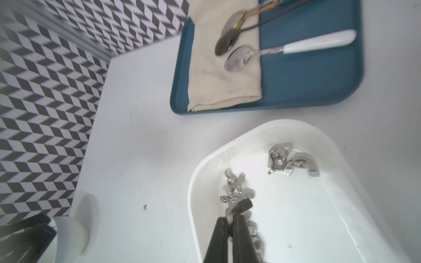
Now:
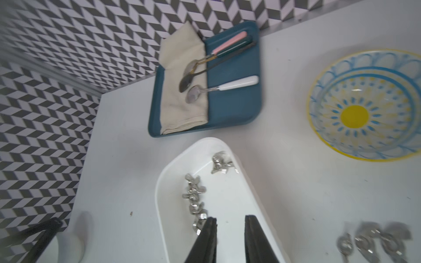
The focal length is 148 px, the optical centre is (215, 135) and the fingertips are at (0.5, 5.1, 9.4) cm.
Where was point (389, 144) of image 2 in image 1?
out of view
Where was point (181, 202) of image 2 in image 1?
[219, 207]
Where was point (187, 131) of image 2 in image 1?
[227, 110]
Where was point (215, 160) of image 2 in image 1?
[273, 155]
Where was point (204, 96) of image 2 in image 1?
[257, 61]
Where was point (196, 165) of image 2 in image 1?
[240, 158]
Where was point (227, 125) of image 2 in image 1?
[294, 105]
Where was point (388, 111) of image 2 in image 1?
out of view
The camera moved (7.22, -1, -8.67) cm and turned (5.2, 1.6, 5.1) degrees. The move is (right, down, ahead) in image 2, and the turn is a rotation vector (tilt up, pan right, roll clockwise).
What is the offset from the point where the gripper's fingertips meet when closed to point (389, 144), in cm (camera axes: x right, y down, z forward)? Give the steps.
Same point in image 1: out of view, so can't triangulate
Depth by eye ≈ 16.5 cm
Right of the camera = (x - centre x) · depth / focal length = (389 - 215) · 16.5 / 148 = 19.4 cm
Down from the camera = (y - centre y) · depth / focal length = (144 - 135) · 16.5 / 148 = 1.0 cm
From the fingertips = (right, down, depth) - fingertips = (19.4, 1.0, 16.5) - (0.5, 5.1, 9.4) = (18.9, -4.1, 7.1) cm
Between the fingers? no
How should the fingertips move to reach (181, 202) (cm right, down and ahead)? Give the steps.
Same point in image 1: (219, 207)
Lens distortion: small
With the camera's turn undone = (219, 207) rotated by (-5.2, -1.6, -5.1) degrees = (222, 224)
Shift in x = 222 - 181 = 41 px
Pixels from centre = 222 - 215 = 7 px
Depth = (focal length · move right - pixels from centre · move ahead) / shift = (148 · 7.22 - 7 · (-8.67)) / 41 = (1068.56 - (-60.69)) / 41 = 1129.25 / 41 = 27.5 cm
Right of the camera ≈ -6.4 cm
Down from the camera ≈ 11.8 cm
From the fingertips = (right, down, depth) - fingertips = (-6.4, 11.8, 27.5) - (0.5, 5.1, 9.4) = (-6.9, 6.7, 18.1) cm
Between the fingers? no
